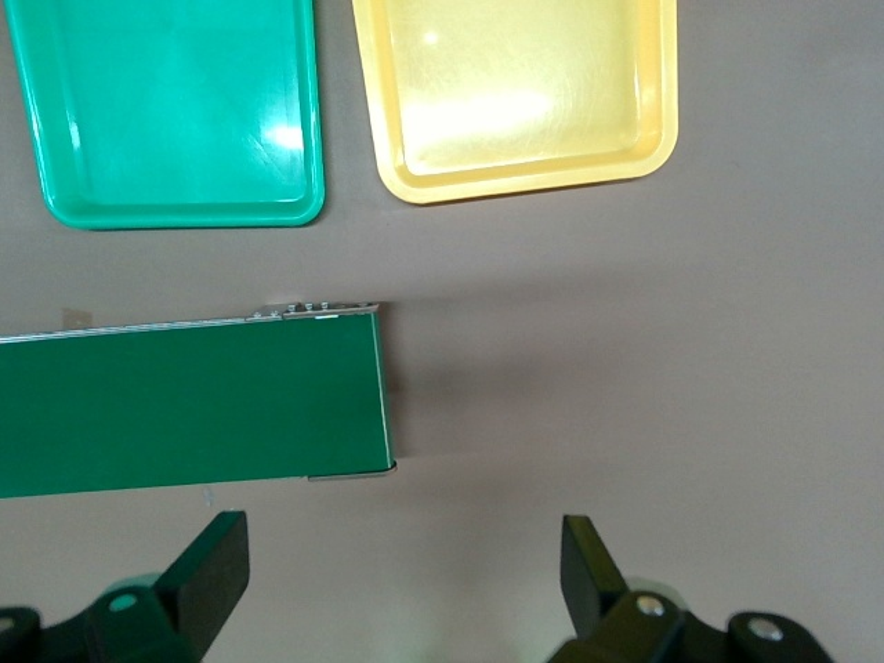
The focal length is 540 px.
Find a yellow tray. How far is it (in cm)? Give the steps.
Position in the image: (499, 95)
Opposite edges: (369, 102), (676, 102)
Apparent span = 676 − 369 = 307 px
Real span ≈ 26.5 cm
Depth = focal length × real span / apparent span = 540 × 26.5 / 307 = 46.6 cm
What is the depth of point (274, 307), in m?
0.528
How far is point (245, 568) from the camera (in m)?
0.148
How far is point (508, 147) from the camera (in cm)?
49.1
